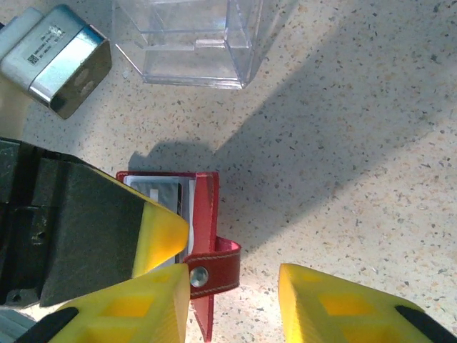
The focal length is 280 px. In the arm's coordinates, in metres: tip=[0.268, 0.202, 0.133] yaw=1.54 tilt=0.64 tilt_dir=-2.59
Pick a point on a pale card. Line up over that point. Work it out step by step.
Pale card: at (158, 191)
Spot straight below the gripper: (296, 231)
Gap right in the picture ≈ -0.114 m
Gap up in the picture ≈ 0.031 m
Picture right, in the arm's axes = (cos(yaw), sin(yaw)) = (cos(1.54), sin(1.54)) = (0.031, 1.000)
Picture up, in the arm's axes = (-sin(yaw), cos(yaw)) = (-1.000, 0.031)
Move = gap right × picture right + gap up × picture up = -0.114 × (0.031, 1.000) + 0.031 × (-1.000, 0.031) = (-0.035, -0.113) m
Goal = tip + move = (0.268, 0.202) + (-0.035, -0.113) = (0.233, 0.089) m
Distance to move = √((-0.035)² + (-0.113)²) = 0.118 m
Lined up to begin with (within 0.02 m)? 0.118 ≥ 0.02, so no
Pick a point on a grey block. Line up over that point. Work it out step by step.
Grey block: at (61, 57)
Spot straight below the gripper: (296, 231)
Gap right in the picture ≈ -0.075 m
Gap up in the picture ≈ 0.088 m
Picture right, in the arm's axes = (cos(yaw), sin(yaw)) = (cos(1.54), sin(1.54)) = (0.031, 1.000)
Picture up, in the arm's axes = (-sin(yaw), cos(yaw)) = (-1.000, 0.031)
Move = gap right × picture right + gap up × picture up = -0.075 × (0.031, 1.000) + 0.088 × (-1.000, 0.031) = (-0.090, -0.072) m
Goal = tip + move = (0.268, 0.202) + (-0.090, -0.072) = (0.178, 0.130) m
Distance to move = √((-0.090)² + (-0.072)²) = 0.115 m
Lined up to begin with (within 0.02 m)? 0.115 ≥ 0.02, so no
